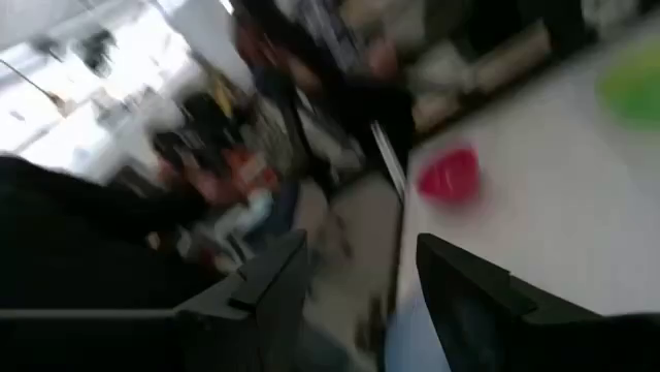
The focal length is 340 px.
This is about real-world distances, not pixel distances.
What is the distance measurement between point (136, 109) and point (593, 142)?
12.502 feet

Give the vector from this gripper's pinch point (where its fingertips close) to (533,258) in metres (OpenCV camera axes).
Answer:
(0.233, 0.067, 0.294)

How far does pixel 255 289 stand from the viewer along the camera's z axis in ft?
0.216

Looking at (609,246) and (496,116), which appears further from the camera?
(496,116)

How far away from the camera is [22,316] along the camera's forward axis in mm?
35

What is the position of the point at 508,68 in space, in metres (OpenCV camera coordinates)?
(0.331, -0.224, 0.625)

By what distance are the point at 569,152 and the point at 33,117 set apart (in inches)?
159.98

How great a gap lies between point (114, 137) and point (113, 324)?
3.948 metres

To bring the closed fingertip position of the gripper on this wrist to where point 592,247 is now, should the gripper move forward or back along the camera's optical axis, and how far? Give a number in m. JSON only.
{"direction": "forward", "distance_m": 0.251}

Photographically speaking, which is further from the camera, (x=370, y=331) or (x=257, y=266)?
(x=370, y=331)

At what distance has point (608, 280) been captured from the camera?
332 millimetres

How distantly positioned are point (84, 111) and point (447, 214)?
3.791 metres

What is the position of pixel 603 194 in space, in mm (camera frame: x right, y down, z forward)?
(313, 8, 383)

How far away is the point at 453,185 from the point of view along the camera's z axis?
55.9cm

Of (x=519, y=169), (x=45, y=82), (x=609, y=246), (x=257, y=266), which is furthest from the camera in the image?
(x=45, y=82)

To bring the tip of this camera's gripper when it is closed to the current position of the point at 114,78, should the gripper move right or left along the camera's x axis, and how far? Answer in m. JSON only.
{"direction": "left", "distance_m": 2.166}

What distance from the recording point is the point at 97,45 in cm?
320.8

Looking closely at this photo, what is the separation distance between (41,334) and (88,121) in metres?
4.013

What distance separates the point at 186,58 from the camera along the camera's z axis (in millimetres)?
3455

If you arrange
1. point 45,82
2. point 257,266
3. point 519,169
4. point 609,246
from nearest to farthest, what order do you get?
point 257,266 → point 609,246 → point 519,169 → point 45,82

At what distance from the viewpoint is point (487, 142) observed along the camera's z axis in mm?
578

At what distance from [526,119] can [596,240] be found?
24.7 cm

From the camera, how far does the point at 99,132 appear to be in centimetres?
326.2

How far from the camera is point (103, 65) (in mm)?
3239

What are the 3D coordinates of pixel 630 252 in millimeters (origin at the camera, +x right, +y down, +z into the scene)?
(298, 64, 332)

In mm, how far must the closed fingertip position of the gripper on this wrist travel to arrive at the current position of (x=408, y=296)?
438

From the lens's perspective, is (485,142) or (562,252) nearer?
(562,252)
